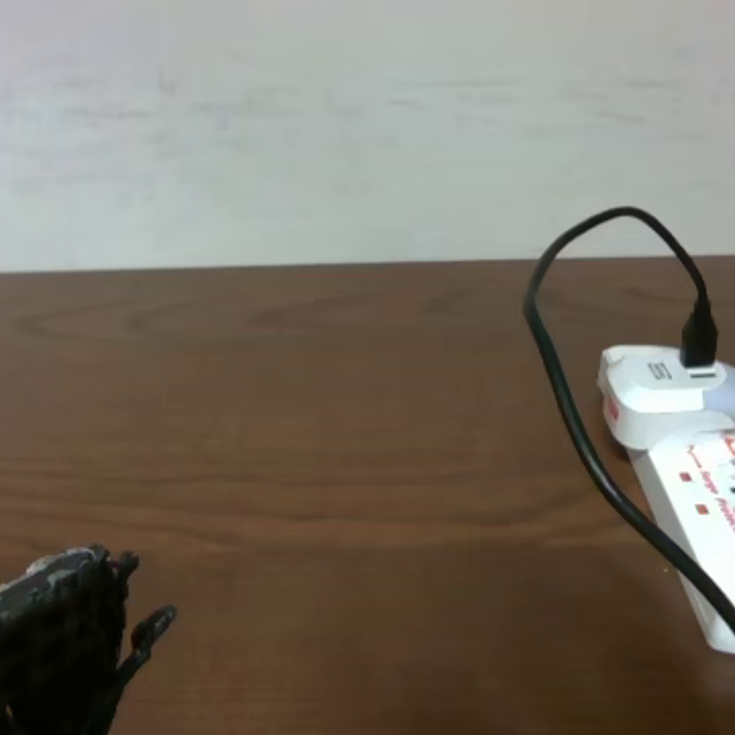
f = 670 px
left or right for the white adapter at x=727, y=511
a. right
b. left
a
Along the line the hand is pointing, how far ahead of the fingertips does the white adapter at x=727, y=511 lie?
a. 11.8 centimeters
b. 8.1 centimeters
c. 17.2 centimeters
c
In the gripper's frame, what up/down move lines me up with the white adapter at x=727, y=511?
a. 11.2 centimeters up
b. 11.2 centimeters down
b
